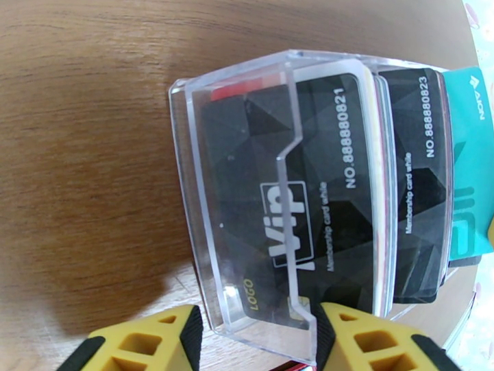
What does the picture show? Yellow and black gripper fingers are near a clear case of black VIP cards on a brown wooden surface, with more cards and a teal item at the right.
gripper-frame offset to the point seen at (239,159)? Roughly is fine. left by 9 millimetres, up by 48 millimetres and forward by 20 millimetres
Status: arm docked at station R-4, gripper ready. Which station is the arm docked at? Station R-4
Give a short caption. A gripper reaches toward a clear plastic box of black membership cards on a wooden surface.
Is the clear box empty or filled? Filled with cards
